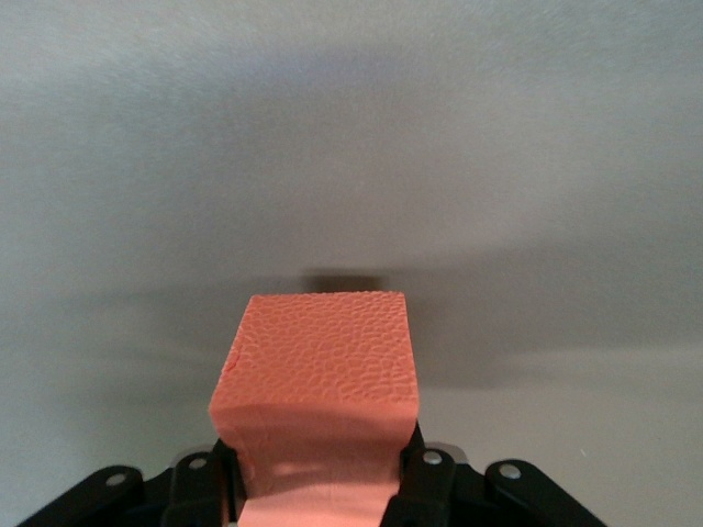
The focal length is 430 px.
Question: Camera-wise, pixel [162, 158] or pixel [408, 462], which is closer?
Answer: Pixel [408, 462].

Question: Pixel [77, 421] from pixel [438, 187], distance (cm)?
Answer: 24.6 cm.

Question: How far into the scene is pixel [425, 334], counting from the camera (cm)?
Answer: 19.4 cm.

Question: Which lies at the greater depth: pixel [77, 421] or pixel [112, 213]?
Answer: Pixel [77, 421].

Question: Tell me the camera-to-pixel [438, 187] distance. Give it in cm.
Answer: 16.3 cm.

